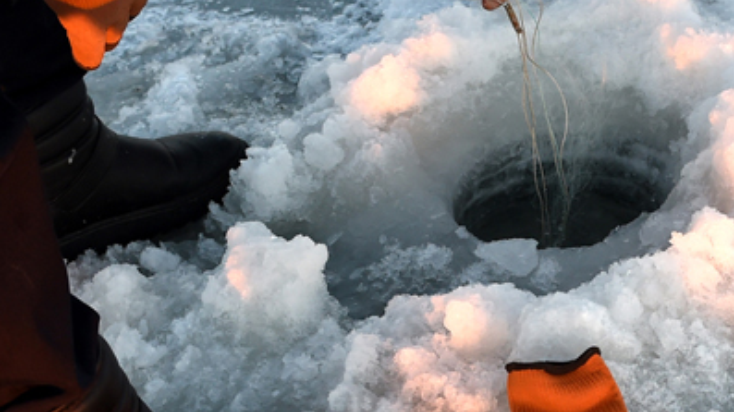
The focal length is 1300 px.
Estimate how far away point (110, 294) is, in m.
1.29
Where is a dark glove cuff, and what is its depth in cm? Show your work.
Location: (555, 364)
Edges: (505, 370), (601, 353)
Size in the image = √((601 − 505)² + (370 − 353)²) = 97 px
True size ≈ 8.5 cm
Depth = focal length × true size ÷ size in the image = 1300 × 8.5 ÷ 97 = 113.9 cm
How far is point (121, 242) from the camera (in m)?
1.41
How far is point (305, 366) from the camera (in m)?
1.22
